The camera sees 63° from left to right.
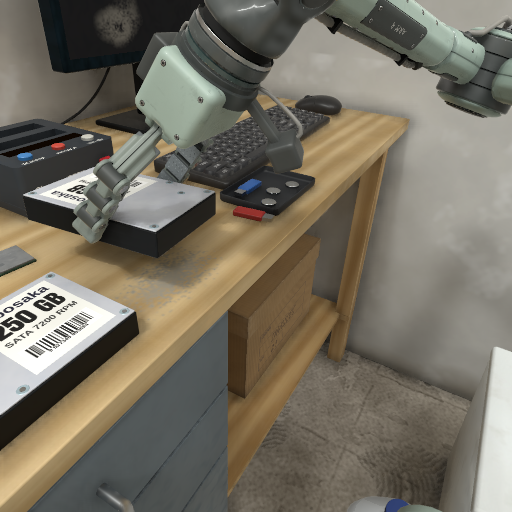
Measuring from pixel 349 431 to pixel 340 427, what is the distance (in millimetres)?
26

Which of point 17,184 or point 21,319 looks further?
point 17,184

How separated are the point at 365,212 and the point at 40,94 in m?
0.772

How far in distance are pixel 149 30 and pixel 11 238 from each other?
50.4cm

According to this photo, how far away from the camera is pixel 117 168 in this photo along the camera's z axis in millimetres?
302

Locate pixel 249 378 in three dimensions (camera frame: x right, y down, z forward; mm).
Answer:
(-15, 288, 975)

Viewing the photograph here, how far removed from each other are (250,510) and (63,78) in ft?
3.351

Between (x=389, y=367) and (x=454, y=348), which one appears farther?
(x=389, y=367)

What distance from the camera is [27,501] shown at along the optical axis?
246 mm

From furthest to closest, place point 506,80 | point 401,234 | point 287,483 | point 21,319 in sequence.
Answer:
1. point 401,234
2. point 287,483
3. point 506,80
4. point 21,319

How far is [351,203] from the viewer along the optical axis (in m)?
1.157

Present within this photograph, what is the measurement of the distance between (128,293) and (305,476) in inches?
34.29

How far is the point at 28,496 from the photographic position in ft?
0.807

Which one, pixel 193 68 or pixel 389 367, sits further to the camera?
pixel 389 367

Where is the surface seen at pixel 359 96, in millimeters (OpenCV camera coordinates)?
(253, -391, 1016)

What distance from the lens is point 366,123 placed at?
3.043 feet

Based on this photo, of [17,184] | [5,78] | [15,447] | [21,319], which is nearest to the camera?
[15,447]

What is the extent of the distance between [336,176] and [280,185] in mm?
103

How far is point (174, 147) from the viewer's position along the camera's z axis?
2.433 feet

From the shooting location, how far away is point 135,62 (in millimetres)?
761

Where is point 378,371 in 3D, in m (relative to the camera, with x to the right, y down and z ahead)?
(0.396, 0.373, 1.341)

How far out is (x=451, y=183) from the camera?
3.285 ft

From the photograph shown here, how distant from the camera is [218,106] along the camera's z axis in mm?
283
